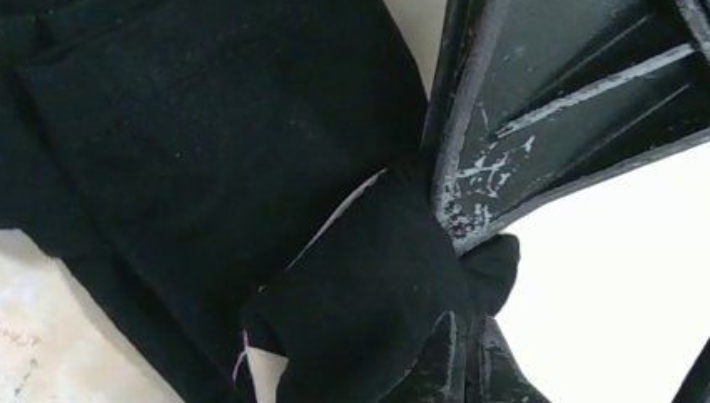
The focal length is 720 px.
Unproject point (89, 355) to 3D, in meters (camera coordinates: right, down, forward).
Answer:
(-0.060, 0.035, 0.174)

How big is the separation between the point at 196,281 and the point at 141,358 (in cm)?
2.2

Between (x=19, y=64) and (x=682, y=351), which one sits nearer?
(x=19, y=64)

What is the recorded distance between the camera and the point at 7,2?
0.552 ft

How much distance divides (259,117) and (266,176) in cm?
1.4

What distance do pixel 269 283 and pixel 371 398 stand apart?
40 millimetres

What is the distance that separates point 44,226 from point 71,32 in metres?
0.042

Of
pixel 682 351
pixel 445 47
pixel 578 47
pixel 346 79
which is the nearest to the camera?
pixel 578 47

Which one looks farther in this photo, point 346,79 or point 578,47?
point 346,79

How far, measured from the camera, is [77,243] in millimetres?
171

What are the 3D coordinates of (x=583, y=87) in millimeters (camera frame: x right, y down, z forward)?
(49, -24, 150)

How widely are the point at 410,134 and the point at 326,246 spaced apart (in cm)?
4.4

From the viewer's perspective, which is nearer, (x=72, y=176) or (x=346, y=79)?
(x=72, y=176)

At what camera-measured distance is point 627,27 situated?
0.146 m

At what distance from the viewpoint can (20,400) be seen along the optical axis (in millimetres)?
168

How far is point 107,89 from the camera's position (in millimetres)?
168

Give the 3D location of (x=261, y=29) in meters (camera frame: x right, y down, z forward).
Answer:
(-0.022, -0.042, 0.184)

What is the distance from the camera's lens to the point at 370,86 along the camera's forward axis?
0.193 meters

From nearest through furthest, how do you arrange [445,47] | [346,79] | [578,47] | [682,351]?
[578,47], [445,47], [346,79], [682,351]

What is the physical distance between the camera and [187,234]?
6.93 inches

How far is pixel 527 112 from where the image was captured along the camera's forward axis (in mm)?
158

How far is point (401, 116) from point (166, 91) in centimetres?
5.9

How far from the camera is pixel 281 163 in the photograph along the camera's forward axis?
184mm
